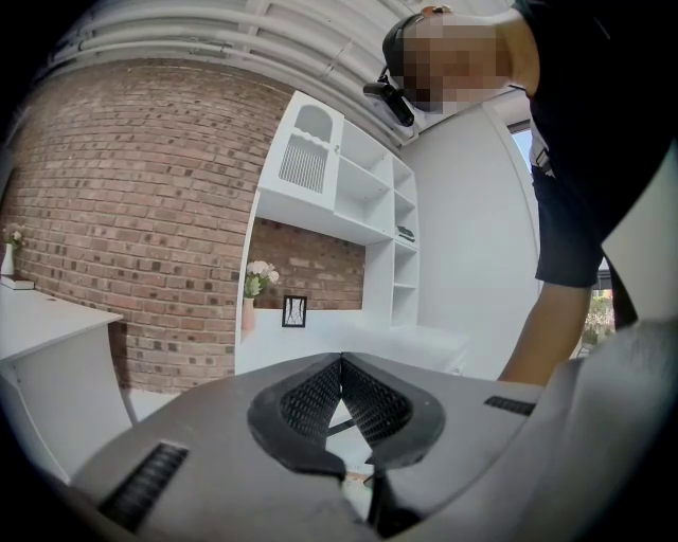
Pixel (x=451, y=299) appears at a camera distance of 110.4 centimetres.
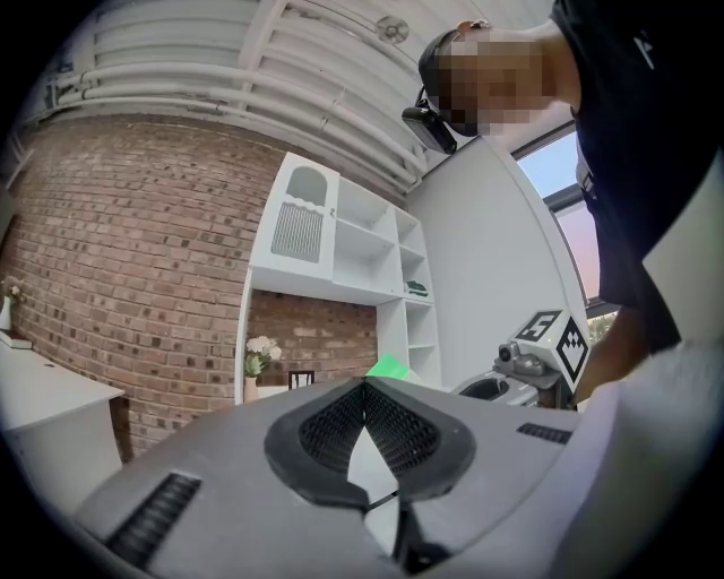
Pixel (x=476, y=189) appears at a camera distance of 122.6 centimetres.
